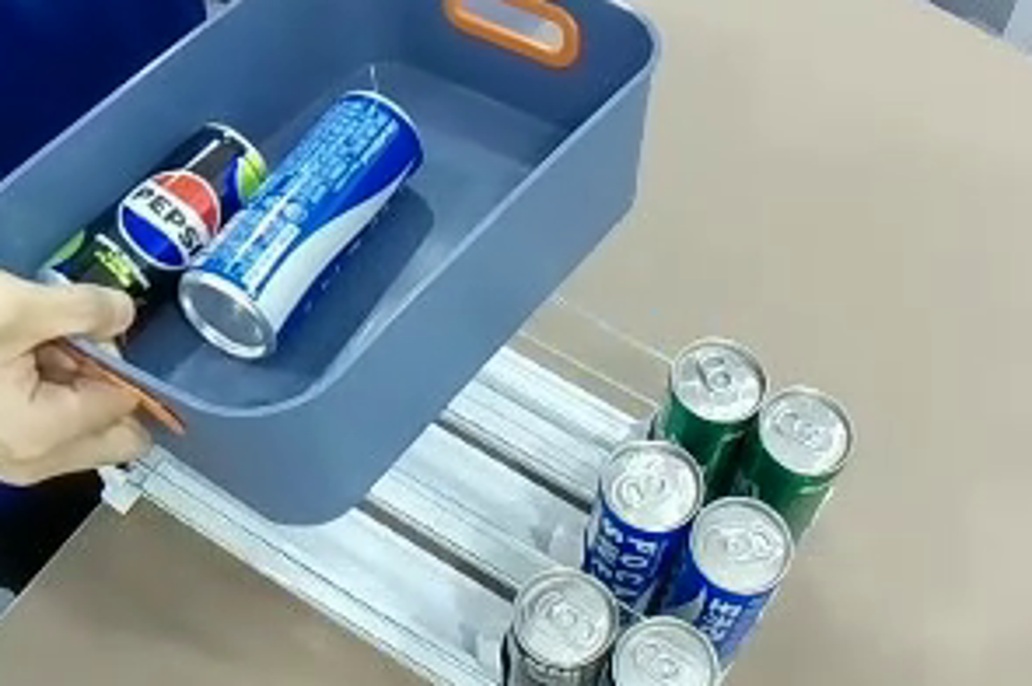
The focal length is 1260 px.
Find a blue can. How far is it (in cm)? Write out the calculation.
Position in the image: (299, 215)
Opposite edges: (206, 339), (394, 104)
Size in pixels = sqrt((394 - 206)^2 + (339 - 104)^2) = 301 px
Physical size: about 13.7 cm
Depth = focal length * physical size / size in pixels = 1260 * 13.7 / 301 = 57.3 cm
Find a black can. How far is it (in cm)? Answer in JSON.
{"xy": [166, 215], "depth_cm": 53.9}
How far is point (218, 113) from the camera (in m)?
0.590
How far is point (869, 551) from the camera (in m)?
0.745
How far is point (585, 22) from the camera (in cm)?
56.1
